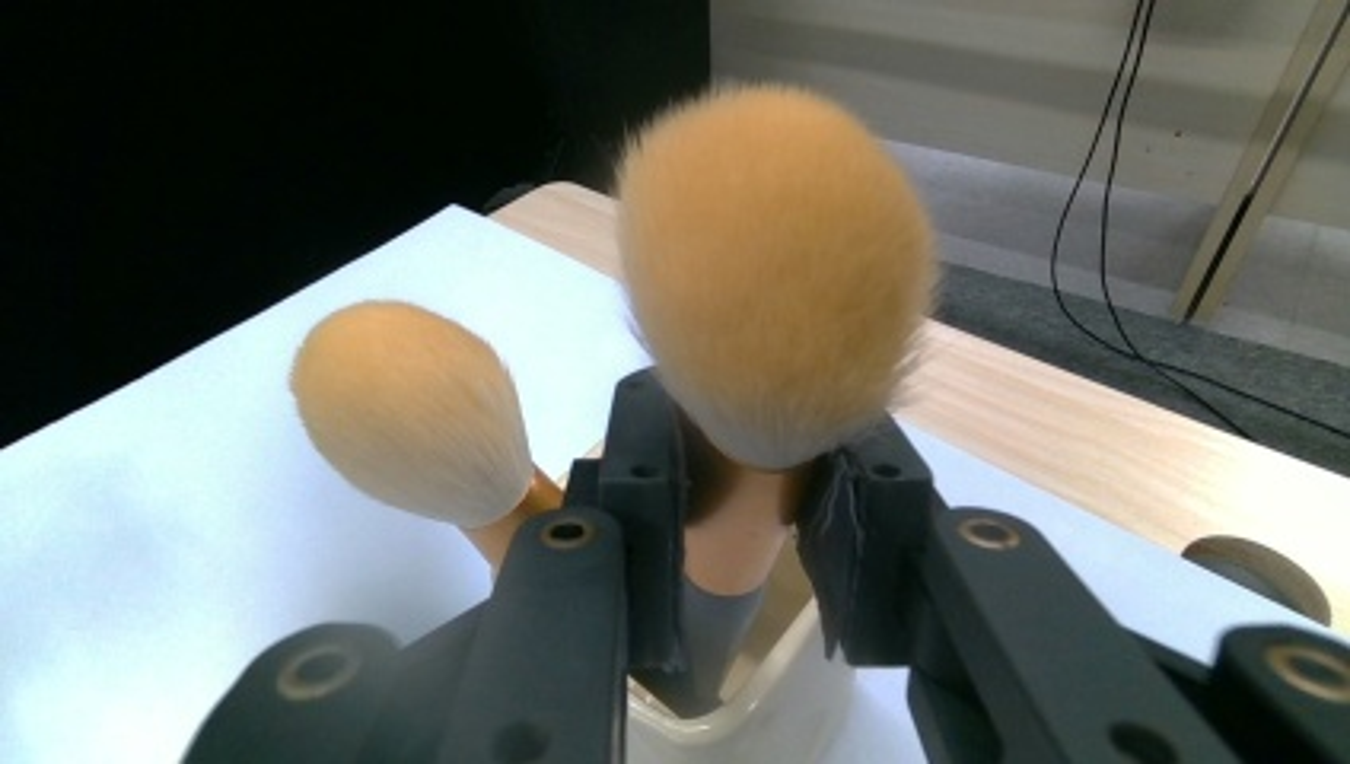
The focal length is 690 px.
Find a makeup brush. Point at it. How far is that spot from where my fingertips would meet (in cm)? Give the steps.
Where the fingertips would meet: pixel (728, 421), depth ≈ 11.2 cm
Makeup brush: pixel (399, 383), depth ≈ 13.4 cm
Ahead = object depth − fingertip depth = 13.4 − 11.2 = 2.2 cm
Right of the fingertips ≈ -6.2 cm
Down from the fingertips ≈ -0.6 cm
Distance = √(ahead² + right² + down²) = √(2.2² + (-6.2)² + (-0.6)²) = 6.6 cm
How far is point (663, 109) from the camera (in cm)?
123.0
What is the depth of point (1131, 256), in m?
1.309
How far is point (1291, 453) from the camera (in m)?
1.099
